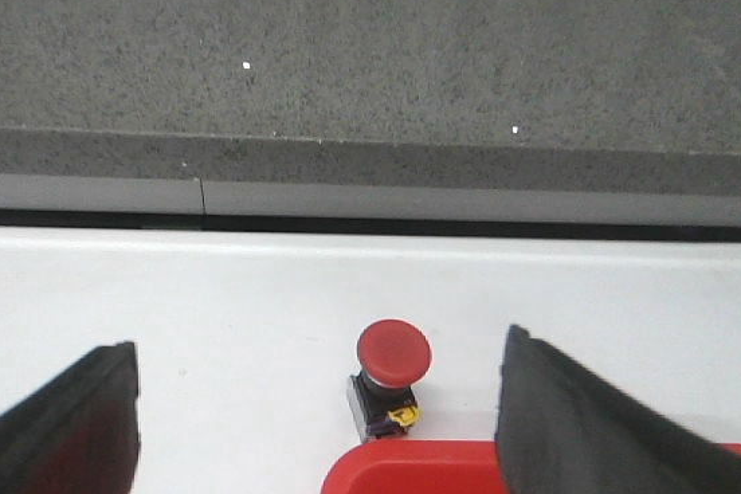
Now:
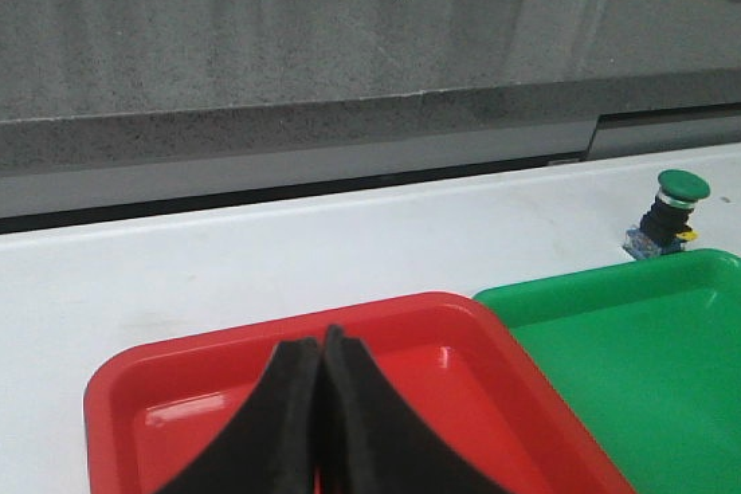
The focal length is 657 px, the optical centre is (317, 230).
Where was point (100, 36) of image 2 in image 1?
[373, 15]
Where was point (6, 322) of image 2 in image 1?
[243, 354]
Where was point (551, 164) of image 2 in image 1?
out of view
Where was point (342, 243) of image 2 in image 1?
[619, 323]
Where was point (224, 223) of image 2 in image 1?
[477, 265]
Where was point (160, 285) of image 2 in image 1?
hidden
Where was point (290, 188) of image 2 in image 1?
[560, 230]
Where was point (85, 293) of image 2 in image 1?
[322, 332]
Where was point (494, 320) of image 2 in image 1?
out of view
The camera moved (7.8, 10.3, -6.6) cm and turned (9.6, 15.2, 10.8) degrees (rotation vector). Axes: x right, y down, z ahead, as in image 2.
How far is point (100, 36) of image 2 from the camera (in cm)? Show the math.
Match in image 1: (373, 15)
Lens distortion: small
With the camera's turn undone = (373, 15) rotated by (-9.6, -15.2, -10.8) degrees = (169, 138)
Disparity in y = 138 - 36 = 102 px
Pixels from centre = 138 - 230 = -92 px
Depth = (focal length * move down - pixels from centre * move ahead) / disparity = (657 * 10.3 - (-92) * (-6.6)) / 102 = (6767.1 - 607.2) / 102 = 6159.9 / 102 = 60.4 cm
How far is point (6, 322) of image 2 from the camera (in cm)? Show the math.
Match in image 1: (243, 354)
Lens distortion: small
With the camera's turn undone = (243, 354) rotated by (-9.6, -15.2, -10.8) degrees = (88, 516)
Disparity in y = 516 - 322 = 194 px
Pixels from centre = 516 - 230 = 286 px
Depth = (focal length * move down - pixels from centre * move ahead) / disparity = (657 * 10.3 - 286 * (-6.6)) / 194 = (6767.1 - (-1887.6)) / 194 = 8654.7 / 194 = 44.6 cm
